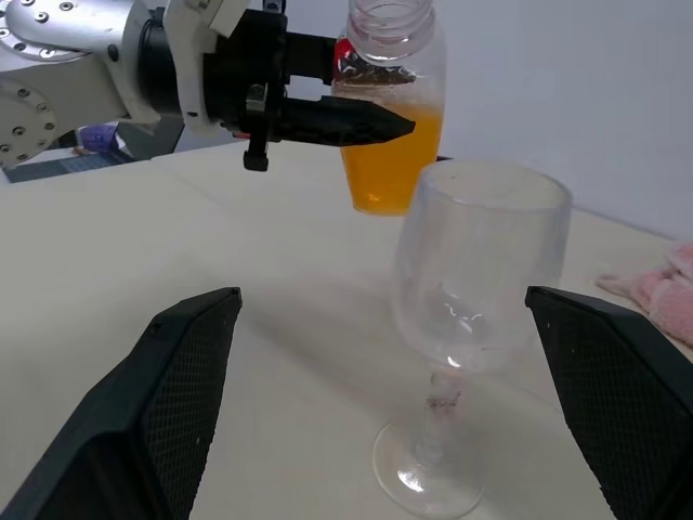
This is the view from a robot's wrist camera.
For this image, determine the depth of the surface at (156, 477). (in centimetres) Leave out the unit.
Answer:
6.0
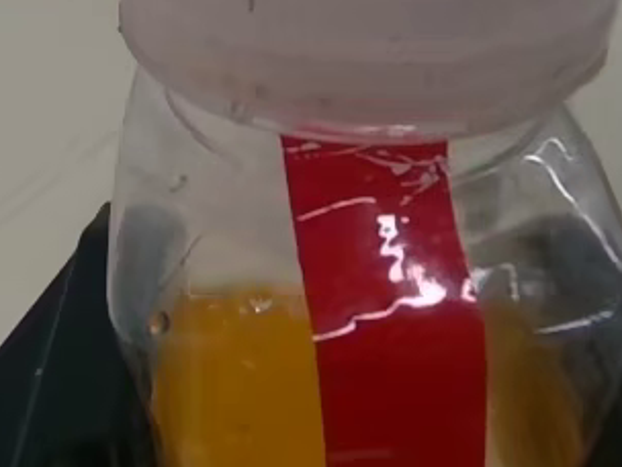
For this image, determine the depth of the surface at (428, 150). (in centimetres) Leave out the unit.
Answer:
6.1
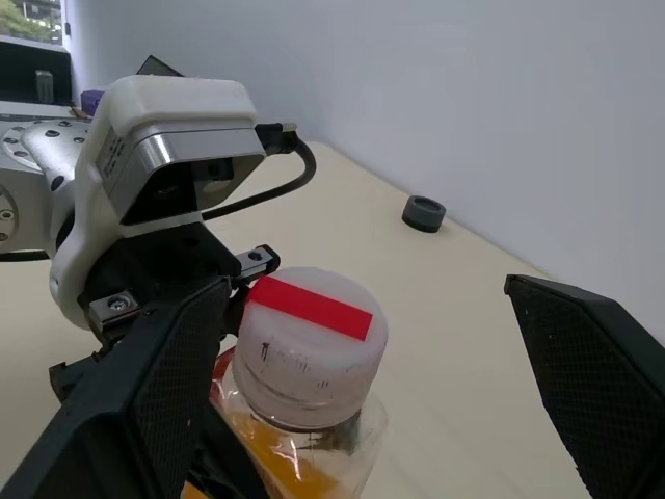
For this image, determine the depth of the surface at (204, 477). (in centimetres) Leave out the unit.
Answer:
11.0
